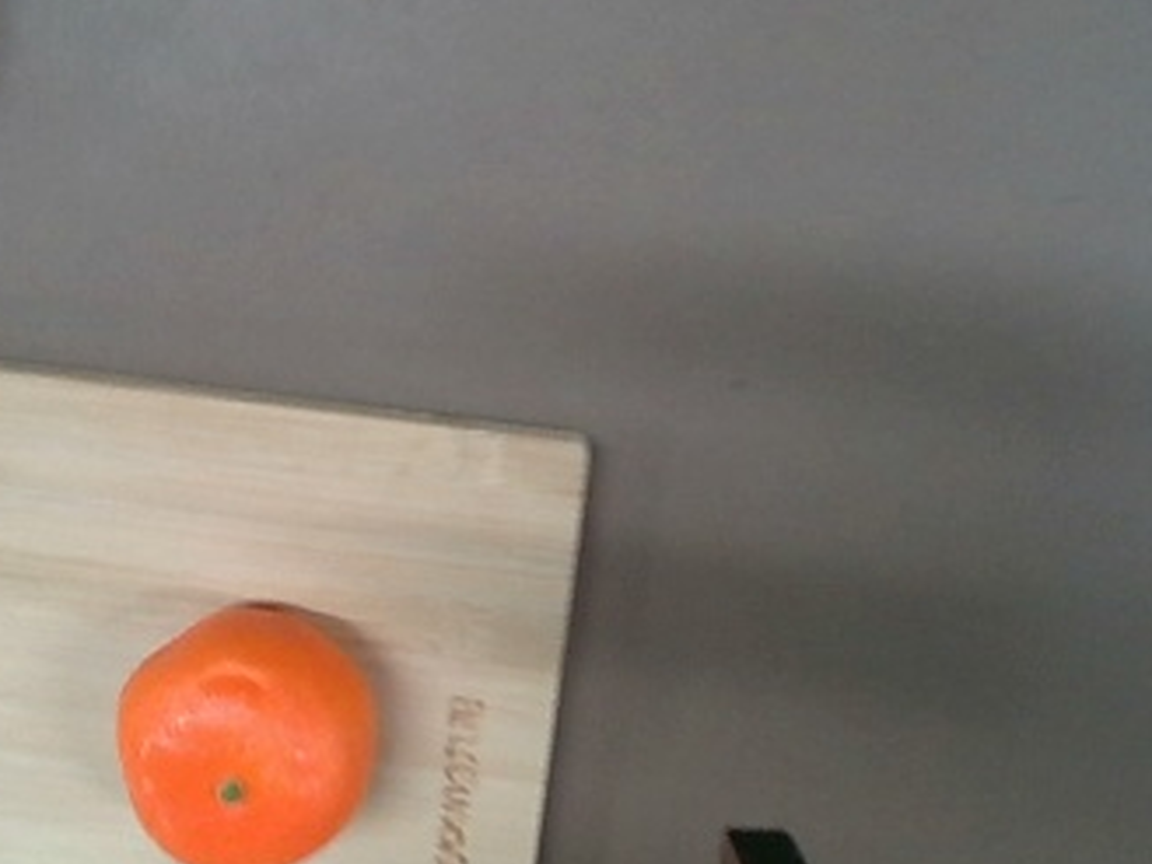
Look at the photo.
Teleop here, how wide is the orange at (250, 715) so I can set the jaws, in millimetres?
73 mm
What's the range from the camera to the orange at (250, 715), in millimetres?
369 mm
